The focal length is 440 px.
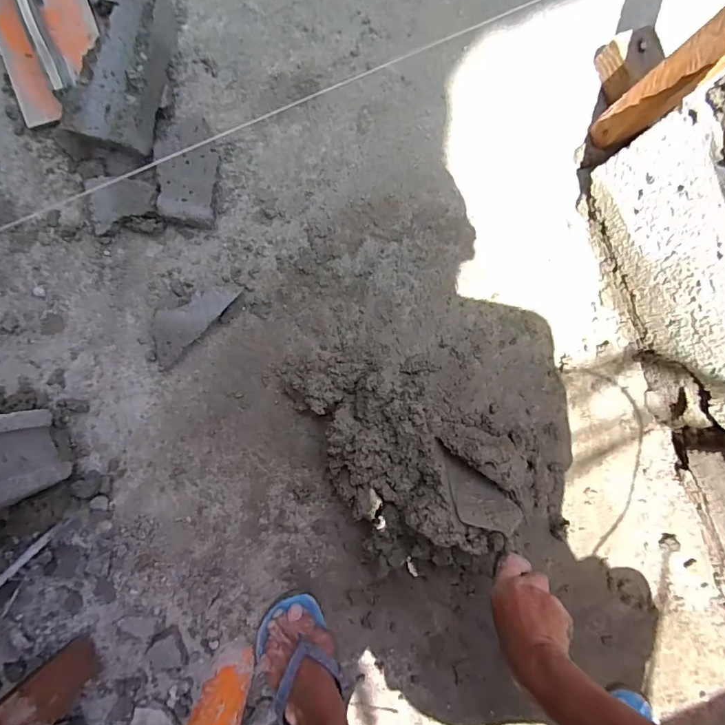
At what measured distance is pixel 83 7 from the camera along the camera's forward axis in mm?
627

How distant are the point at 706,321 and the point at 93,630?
2.912 ft

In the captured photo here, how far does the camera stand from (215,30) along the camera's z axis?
25.13 inches

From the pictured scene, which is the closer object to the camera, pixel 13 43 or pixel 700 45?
pixel 700 45

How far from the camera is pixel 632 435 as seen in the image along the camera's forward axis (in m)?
0.668

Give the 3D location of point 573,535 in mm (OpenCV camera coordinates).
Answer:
(304, 251, 656)

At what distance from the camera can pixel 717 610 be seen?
661 mm

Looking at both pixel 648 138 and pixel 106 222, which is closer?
pixel 648 138

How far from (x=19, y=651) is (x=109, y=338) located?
44.0 centimetres

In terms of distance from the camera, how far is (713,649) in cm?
66.7

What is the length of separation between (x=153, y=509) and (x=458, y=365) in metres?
0.482

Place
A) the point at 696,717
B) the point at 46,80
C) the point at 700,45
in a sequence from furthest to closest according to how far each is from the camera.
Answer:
the point at 696,717 → the point at 46,80 → the point at 700,45

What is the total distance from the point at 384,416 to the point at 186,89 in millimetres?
546

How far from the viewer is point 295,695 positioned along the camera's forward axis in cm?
59.2

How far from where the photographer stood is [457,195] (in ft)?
2.152

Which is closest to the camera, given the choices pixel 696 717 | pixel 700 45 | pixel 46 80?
pixel 700 45

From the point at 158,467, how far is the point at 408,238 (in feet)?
1.596

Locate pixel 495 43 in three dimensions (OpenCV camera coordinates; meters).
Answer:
(0.199, -0.480, 0.669)

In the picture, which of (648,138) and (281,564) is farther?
(281,564)

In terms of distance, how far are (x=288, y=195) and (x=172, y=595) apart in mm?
594

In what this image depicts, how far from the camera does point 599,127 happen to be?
2.119 ft

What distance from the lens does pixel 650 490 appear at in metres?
0.671

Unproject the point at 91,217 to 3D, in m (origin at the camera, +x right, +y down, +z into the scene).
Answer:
(-0.381, -0.203, 0.610)
